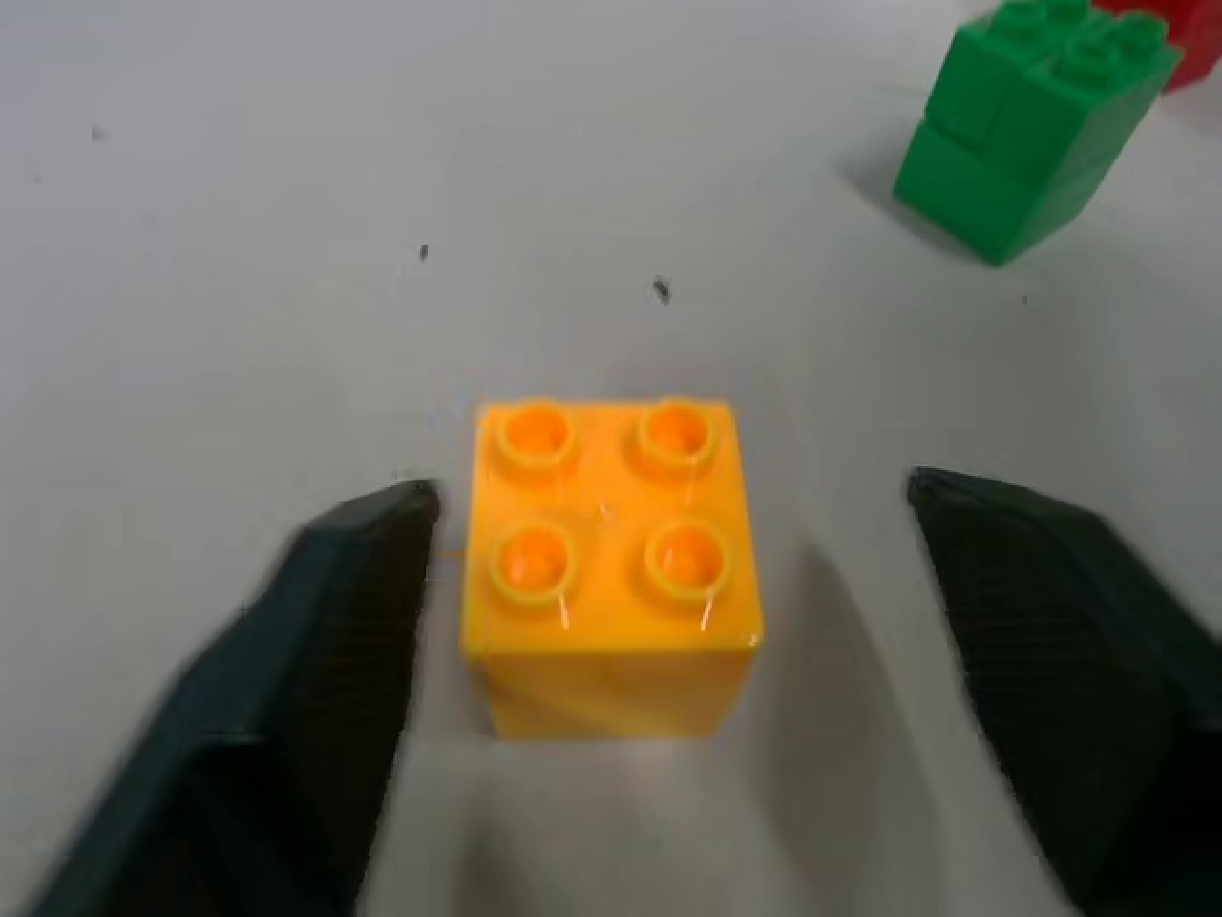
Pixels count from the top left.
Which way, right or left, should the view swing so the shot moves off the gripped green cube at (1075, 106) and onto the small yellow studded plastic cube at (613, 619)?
Left.
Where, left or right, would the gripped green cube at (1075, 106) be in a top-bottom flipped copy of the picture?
Right.
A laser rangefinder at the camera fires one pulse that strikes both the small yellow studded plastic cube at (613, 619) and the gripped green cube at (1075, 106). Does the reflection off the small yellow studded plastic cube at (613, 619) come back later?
No.
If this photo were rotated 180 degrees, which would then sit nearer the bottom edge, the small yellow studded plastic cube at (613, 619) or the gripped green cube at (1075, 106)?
The gripped green cube.
